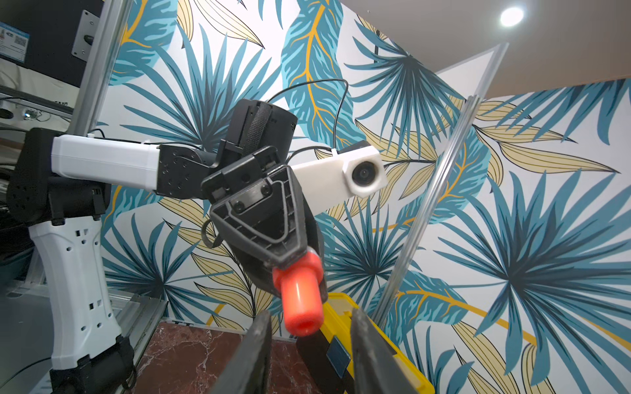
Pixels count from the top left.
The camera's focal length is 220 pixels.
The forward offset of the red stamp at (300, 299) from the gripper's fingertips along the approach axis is 0.006 m.
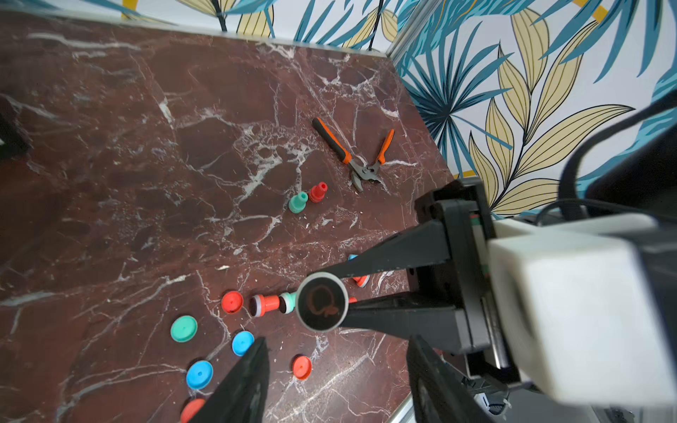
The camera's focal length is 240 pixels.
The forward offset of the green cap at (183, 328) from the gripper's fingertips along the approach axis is 0.132 m.
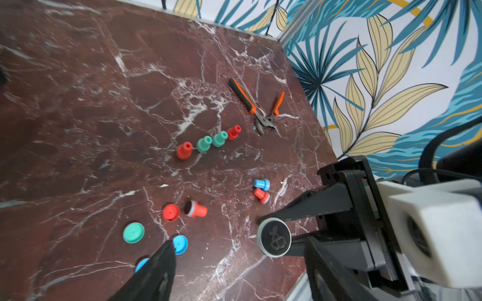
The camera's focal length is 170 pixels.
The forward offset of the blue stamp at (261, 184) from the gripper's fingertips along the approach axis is 0.263 m.
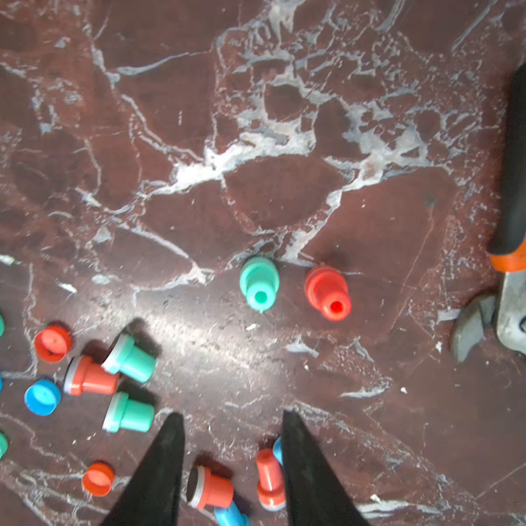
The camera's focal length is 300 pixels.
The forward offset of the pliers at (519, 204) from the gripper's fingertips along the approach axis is 0.105 m.
